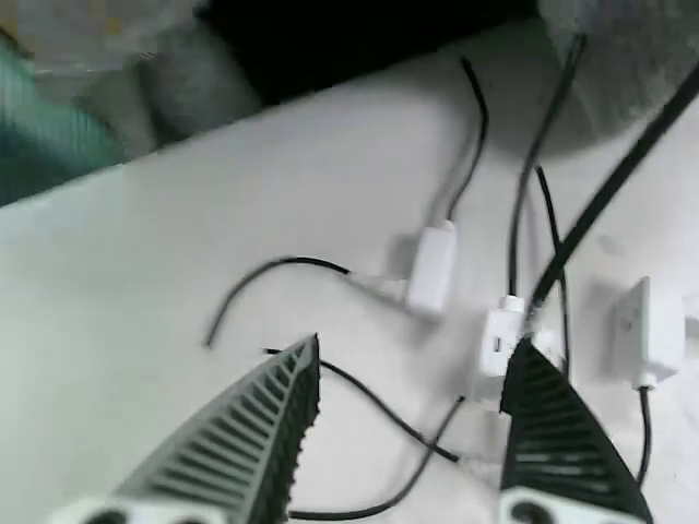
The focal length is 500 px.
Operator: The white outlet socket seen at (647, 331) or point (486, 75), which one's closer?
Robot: The white outlet socket seen at (647, 331).
